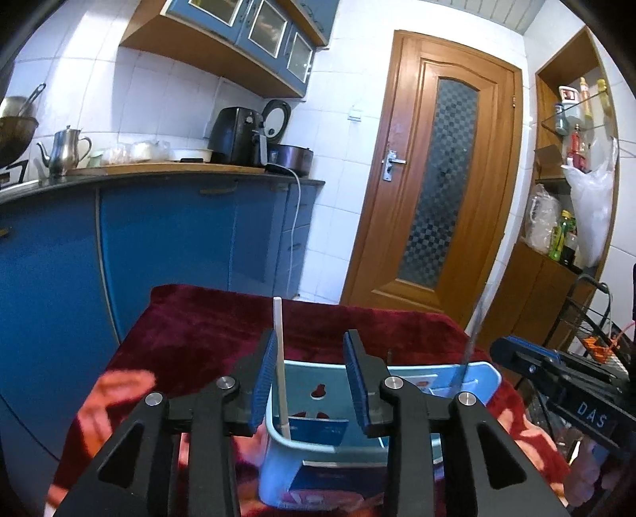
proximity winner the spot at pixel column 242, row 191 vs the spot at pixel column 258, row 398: spot at pixel column 258, row 398
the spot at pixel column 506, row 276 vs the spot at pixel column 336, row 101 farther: spot at pixel column 336, row 101
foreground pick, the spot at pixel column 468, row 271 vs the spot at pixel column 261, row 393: spot at pixel column 261, row 393
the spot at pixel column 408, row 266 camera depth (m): 1.379
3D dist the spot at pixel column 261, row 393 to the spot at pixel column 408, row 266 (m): 1.429
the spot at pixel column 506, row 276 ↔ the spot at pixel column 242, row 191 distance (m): 1.347
